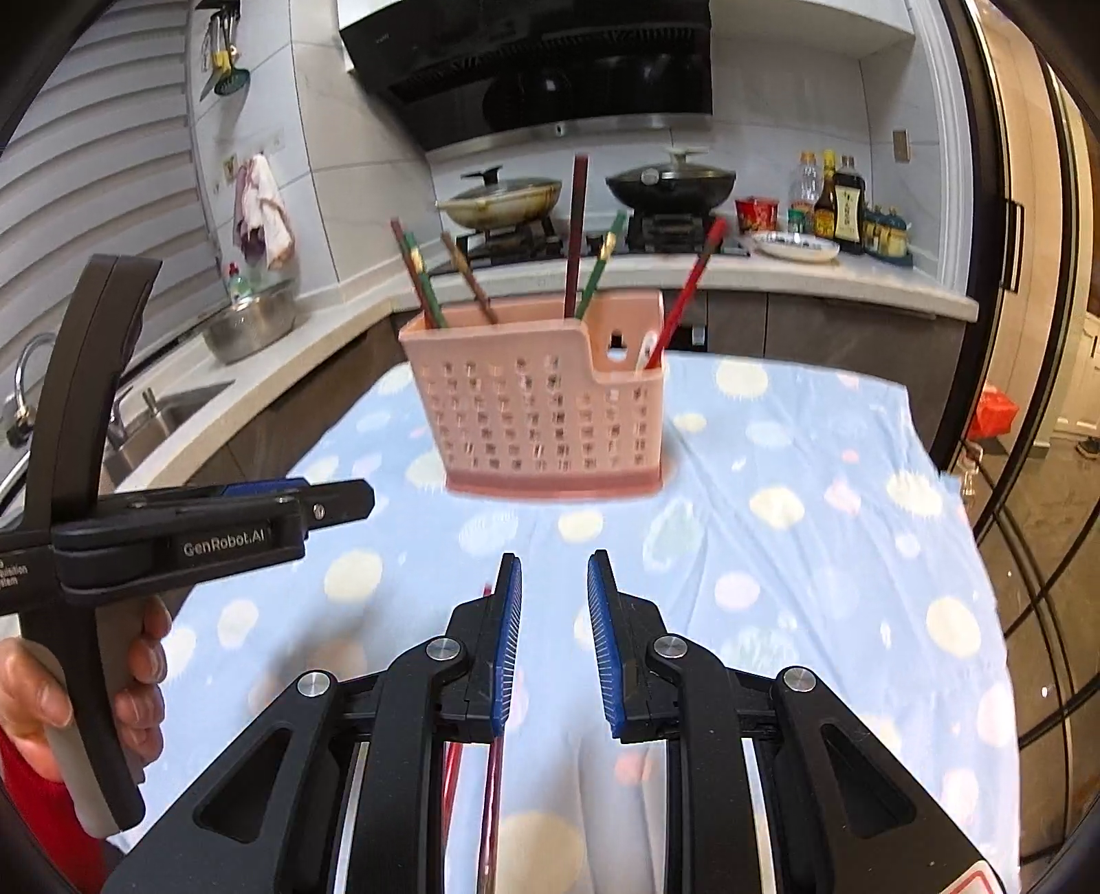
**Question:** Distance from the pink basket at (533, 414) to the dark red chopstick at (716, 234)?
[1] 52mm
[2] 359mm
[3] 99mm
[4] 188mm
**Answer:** 4

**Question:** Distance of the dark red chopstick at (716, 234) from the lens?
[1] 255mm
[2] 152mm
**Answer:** 1

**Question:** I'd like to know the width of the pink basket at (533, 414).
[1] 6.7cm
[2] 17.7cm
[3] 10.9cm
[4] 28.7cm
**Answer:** 2

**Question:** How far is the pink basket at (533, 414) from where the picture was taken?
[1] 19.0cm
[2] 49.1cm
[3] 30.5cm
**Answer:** 3

